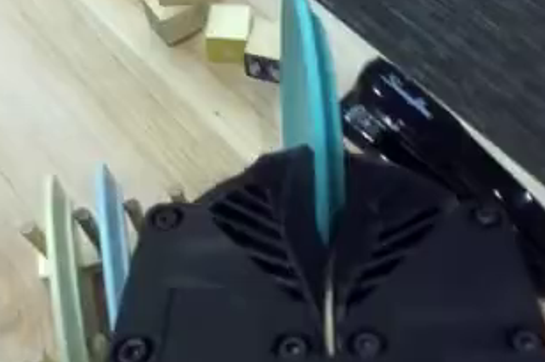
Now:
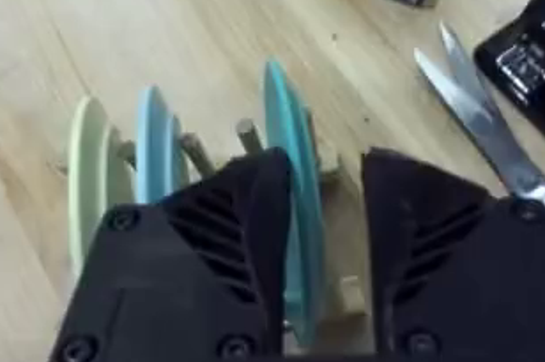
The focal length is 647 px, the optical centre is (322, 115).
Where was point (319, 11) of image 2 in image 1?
[201, 94]
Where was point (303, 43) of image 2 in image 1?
[191, 120]
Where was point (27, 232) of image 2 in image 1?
out of view
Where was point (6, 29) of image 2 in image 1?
out of view
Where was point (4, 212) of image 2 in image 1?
out of view
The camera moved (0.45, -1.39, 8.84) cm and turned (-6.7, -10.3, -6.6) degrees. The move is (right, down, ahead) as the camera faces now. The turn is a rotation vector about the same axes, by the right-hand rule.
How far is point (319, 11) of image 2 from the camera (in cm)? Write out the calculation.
Match in image 1: (201, 94)
Lens distortion: small
Without the rotation = (201, 94) rotated by (6.7, 10.3, 6.6) degrees = (325, 11)
Shift in x = 325 − 319 = 6 px, too small to triangulate
Depth ≈ 37.4 cm
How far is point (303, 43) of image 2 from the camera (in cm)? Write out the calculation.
Match in image 1: (191, 120)
Lens distortion: small
Without the rotation = (191, 120) rotated by (6.7, 10.3, 6.6) degrees = (313, 36)
Shift in x = 313 − 303 = 10 px
Pixels from centre = 313 − 322 = -9 px
Depth = (focal length × move right − pixels from centre × move ahead) / shift = (647 × 0.45 − (-9) × 8.84) / 10 = (291.15 − (-79.56)) / 10 = 370.71 / 10 = 37.1 cm
